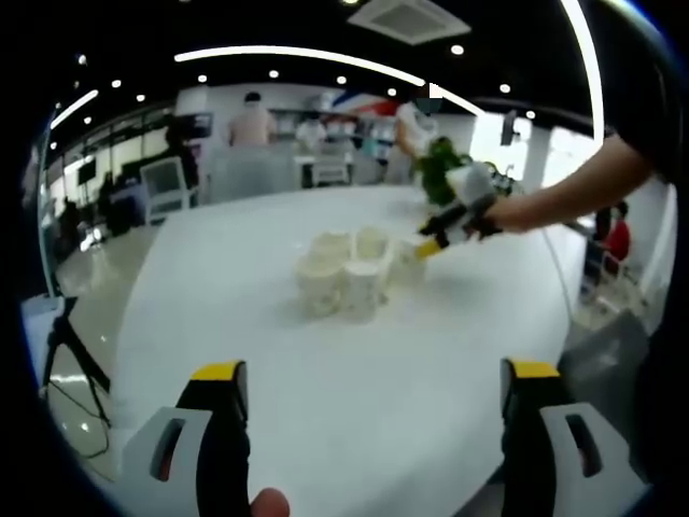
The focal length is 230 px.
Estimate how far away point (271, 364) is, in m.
0.263
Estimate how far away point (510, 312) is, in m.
0.402
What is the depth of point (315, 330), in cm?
33.1
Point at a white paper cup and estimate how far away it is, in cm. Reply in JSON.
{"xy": [319, 277], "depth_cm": 31.6}
